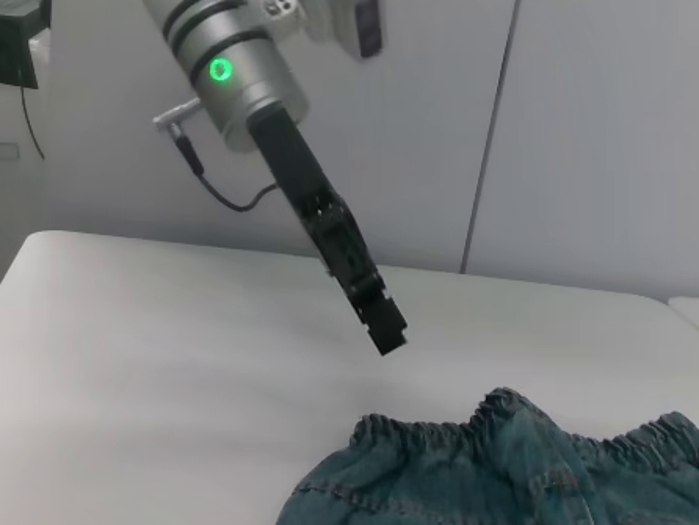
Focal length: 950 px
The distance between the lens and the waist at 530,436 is 51 centimeters.
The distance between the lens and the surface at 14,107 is 148 centimeters.
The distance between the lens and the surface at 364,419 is 57 centimeters.
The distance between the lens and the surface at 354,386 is 64 centimeters.
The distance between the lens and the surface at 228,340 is 68 centimeters.
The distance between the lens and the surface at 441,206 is 88 centimeters.
